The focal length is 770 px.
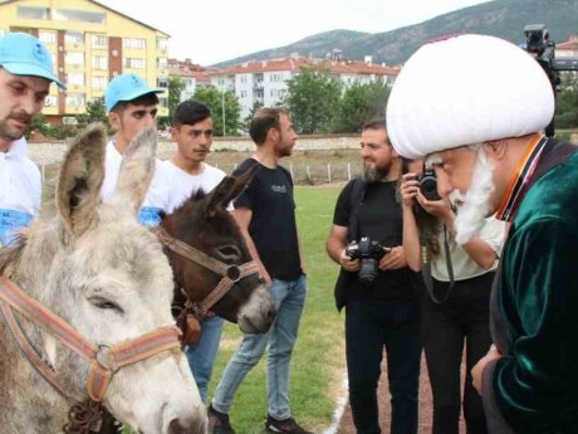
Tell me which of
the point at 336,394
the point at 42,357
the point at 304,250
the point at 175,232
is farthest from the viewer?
the point at 304,250

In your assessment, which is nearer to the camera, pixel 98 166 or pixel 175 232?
pixel 98 166

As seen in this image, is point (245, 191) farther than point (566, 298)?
Yes

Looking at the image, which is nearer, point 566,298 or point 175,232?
point 566,298

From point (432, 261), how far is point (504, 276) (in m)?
3.18

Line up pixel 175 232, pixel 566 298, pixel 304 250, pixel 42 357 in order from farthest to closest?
pixel 304 250
pixel 175 232
pixel 42 357
pixel 566 298

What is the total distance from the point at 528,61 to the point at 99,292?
5.28 ft

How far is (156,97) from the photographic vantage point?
6.03 m

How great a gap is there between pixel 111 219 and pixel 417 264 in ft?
10.9

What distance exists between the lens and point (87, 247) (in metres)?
2.75

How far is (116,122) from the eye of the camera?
584cm

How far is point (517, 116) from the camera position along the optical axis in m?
2.38

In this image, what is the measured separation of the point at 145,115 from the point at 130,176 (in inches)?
107

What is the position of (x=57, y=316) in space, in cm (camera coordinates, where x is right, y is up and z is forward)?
(-81, -35, 267)

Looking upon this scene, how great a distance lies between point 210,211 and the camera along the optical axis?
18.5 ft

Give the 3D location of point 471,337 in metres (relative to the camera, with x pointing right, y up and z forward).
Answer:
(1.30, -0.86, 5.49)

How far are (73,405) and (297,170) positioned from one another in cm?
5866

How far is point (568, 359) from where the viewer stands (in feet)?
6.99

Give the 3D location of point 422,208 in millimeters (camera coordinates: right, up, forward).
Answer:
(935, 57, 5482)

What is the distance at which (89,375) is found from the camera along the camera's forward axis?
2.64 m

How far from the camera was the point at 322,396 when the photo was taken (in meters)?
8.20

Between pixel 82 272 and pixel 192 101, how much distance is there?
165 inches

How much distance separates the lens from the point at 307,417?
24.8 ft
